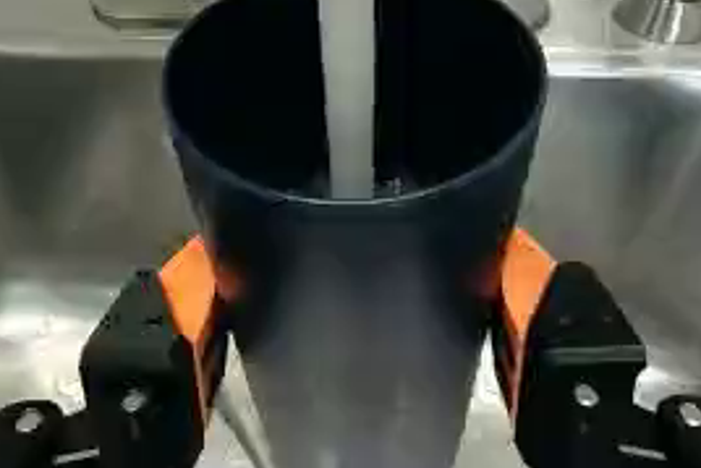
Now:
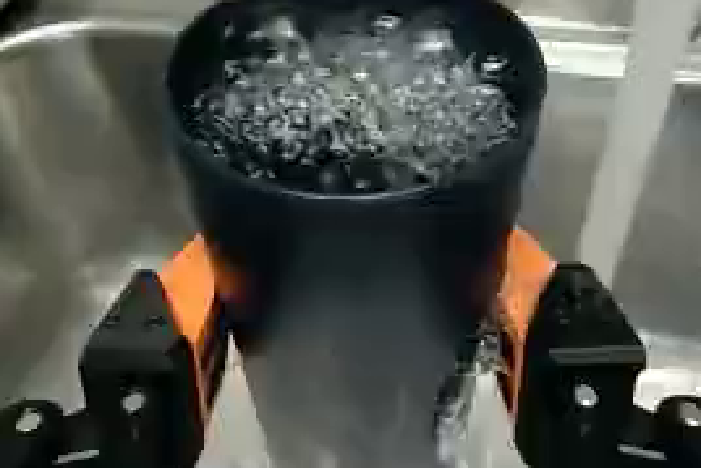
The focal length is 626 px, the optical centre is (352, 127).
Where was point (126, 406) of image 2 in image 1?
on the gripper
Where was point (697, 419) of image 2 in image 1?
on the gripper
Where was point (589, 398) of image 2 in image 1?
on the gripper
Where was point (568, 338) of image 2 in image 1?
on the gripper
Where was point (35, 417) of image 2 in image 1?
on the gripper
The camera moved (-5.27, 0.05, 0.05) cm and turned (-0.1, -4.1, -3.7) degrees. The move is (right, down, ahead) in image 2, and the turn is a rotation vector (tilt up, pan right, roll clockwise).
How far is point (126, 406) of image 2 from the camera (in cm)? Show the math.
In image 1: it moves with the camera, so can't triangulate
Depth ≈ 12.0 cm
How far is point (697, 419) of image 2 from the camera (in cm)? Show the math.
In image 1: it moves with the camera, so can't triangulate
Depth ≈ 11.8 cm
